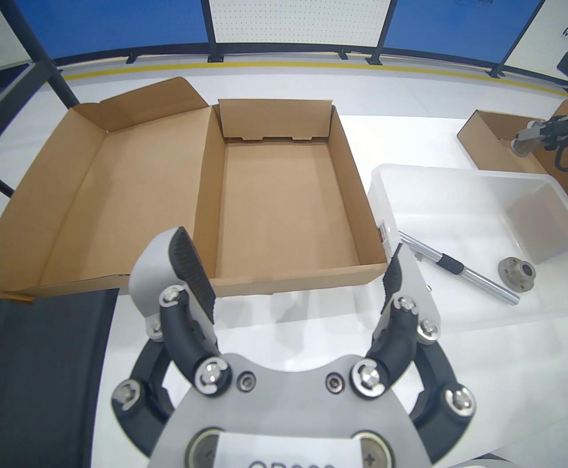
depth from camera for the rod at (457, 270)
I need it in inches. 11.1
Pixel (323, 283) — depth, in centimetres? 24.5
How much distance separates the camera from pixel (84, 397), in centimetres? 21.1
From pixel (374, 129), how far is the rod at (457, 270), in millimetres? 338
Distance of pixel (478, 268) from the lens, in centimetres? 30.7
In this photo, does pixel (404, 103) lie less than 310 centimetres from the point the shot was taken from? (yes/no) yes
